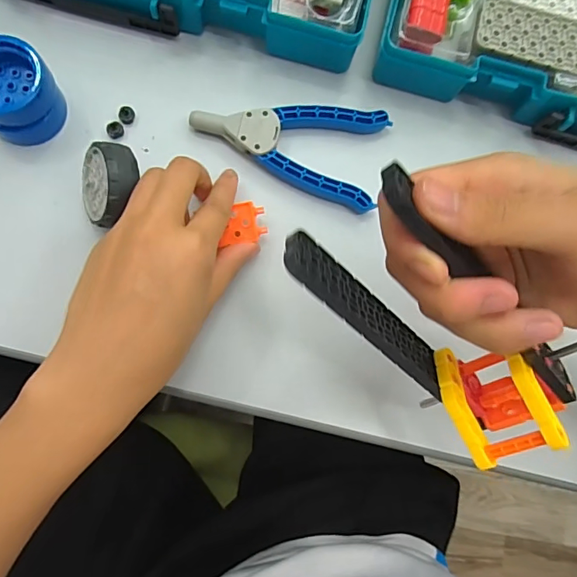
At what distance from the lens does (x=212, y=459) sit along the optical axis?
1.831 ft

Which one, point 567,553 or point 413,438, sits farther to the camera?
point 567,553

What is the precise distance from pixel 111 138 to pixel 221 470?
0.402 metres

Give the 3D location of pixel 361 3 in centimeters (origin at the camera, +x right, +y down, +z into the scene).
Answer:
(4.6, -18.1, 29.4)

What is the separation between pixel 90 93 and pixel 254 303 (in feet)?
0.593

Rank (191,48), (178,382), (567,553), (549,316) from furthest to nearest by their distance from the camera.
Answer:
(567,553) → (191,48) → (178,382) → (549,316)

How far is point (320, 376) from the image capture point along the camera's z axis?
30.1 cm

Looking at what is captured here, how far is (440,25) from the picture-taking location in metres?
0.303

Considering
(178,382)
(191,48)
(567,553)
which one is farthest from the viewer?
(567,553)

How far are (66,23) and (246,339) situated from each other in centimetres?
24.8

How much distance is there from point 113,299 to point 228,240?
0.093m

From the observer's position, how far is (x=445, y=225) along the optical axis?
162 millimetres

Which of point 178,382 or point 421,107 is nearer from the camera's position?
point 178,382

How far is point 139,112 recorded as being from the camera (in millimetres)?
316

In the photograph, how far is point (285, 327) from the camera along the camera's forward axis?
0.302m

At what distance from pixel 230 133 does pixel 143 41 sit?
3.77 inches

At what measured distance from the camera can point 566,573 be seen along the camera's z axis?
3.014 feet

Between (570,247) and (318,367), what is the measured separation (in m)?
0.174

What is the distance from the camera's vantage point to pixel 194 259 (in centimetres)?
22.9

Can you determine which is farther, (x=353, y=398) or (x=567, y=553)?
(x=567, y=553)

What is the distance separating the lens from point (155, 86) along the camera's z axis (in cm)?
32.1

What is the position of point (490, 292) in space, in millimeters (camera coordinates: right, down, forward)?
(73, 2, 167)

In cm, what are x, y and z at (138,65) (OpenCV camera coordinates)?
(-10.4, -15.4, 32.1)
